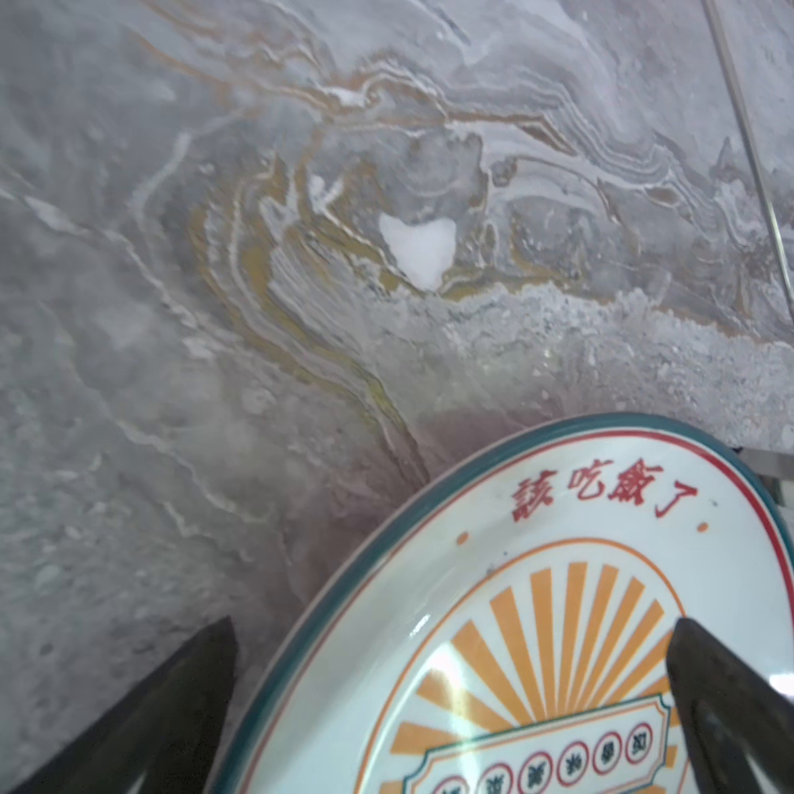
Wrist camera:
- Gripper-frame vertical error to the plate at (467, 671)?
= 1.1in down
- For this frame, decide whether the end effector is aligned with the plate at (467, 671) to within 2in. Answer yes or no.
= Yes
